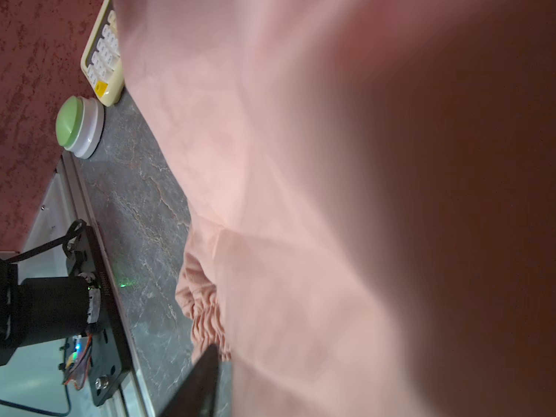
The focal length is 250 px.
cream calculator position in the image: (103, 58)
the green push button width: 72 mm
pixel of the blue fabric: not found
